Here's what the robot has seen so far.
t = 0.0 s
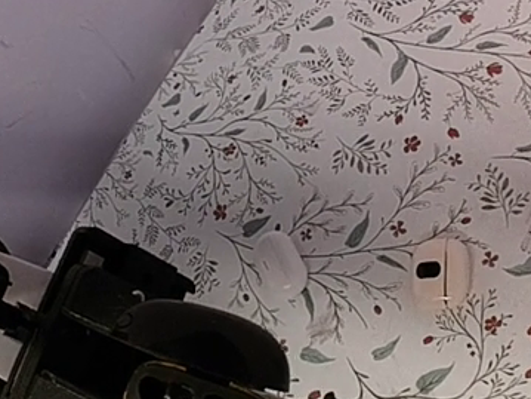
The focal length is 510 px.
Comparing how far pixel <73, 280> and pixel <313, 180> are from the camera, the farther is pixel <313, 180>.
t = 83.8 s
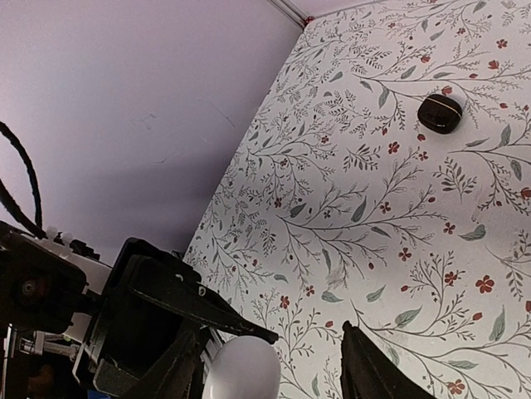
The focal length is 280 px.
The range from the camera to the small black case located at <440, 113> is 26.5 cm.
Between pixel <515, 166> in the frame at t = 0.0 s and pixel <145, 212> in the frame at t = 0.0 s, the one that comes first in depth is pixel <515, 166> in the frame at t = 0.0 s.
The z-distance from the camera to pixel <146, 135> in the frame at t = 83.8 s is 60.8 cm.
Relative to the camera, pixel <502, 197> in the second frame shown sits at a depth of 20.4 cm.
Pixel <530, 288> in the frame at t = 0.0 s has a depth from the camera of 33.0 cm.
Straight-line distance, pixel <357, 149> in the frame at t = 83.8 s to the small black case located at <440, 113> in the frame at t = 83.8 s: 13.0 cm.
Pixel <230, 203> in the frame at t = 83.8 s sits 57.9 cm from the camera.
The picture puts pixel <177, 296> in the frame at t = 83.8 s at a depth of 13.1 cm.
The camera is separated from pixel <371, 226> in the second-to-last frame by 42.4 cm.
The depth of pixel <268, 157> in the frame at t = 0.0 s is 52.1 cm.
